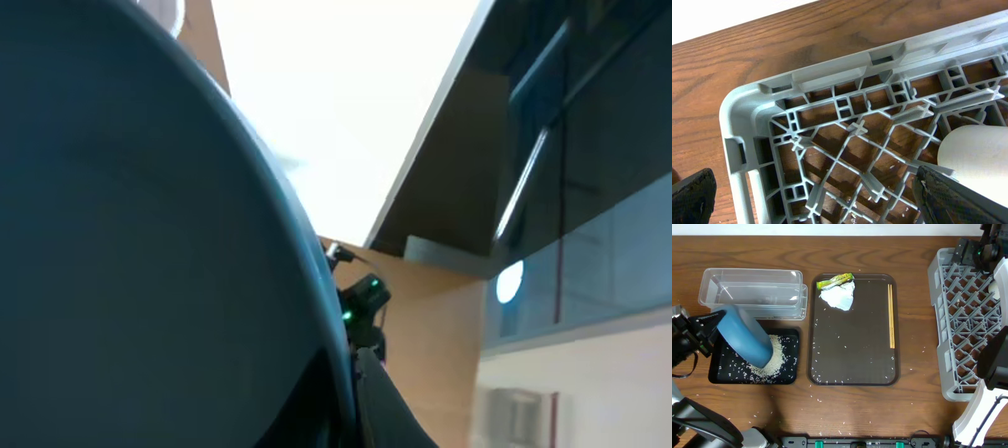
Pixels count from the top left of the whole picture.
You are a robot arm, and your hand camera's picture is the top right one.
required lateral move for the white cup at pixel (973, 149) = right
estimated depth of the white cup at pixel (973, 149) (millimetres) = 164
